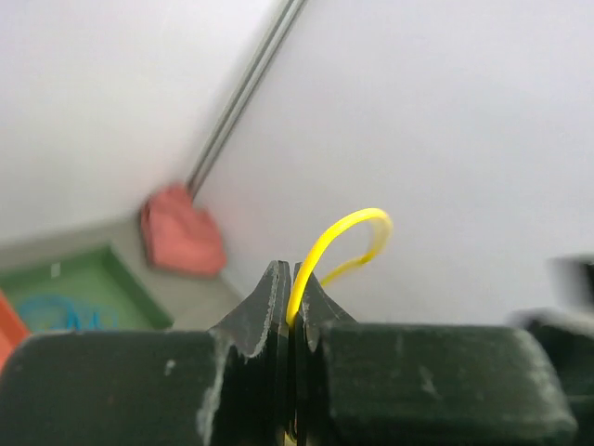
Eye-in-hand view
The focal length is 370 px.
| proximity winner pixel (83, 46) vs pixel (449, 66) | Pixel (83, 46) |
| depth reading for pixel (20, 51) | 0.422 meters |
| farther item, pixel (401, 221) vs pixel (190, 147) | Pixel (190, 147) |
| pixel (190, 147) / pixel (401, 221) distance | 0.477 meters |
| pixel (474, 305)–pixel (20, 51) distance | 0.772 meters |
| measured depth of pixel (474, 305) | 0.661 meters |
| pixel (36, 213) camera depth | 0.610 meters |
